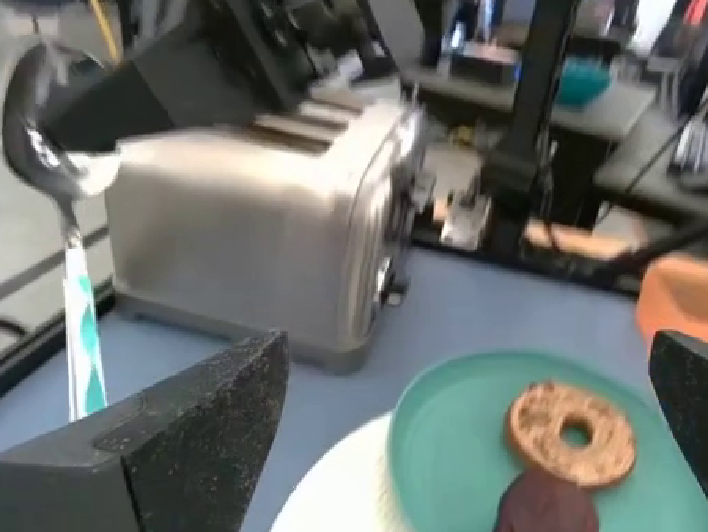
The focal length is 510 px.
My fingers reach the spoon at x=68, y=175 once I move 139 millimeters left, 26 millimeters up and 86 millimeters forward.
